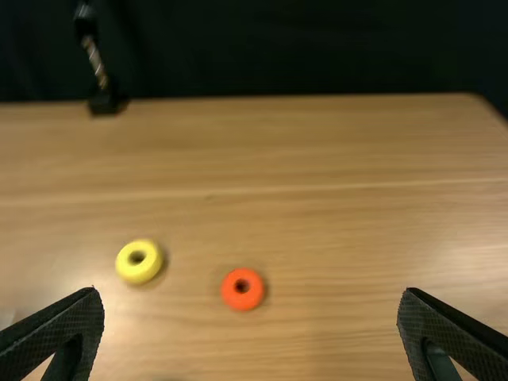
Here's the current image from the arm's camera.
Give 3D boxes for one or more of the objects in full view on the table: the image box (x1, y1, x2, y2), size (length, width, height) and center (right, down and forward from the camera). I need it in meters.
- red ring: [221, 267, 264, 311], [0.040, 0.040, 0.021], [-0.011, 0.105, 0.317] m
- yellow ring: [116, 240, 163, 284], [0.048, 0.044, 0.021], [-0.124, 0.082, 0.336] m

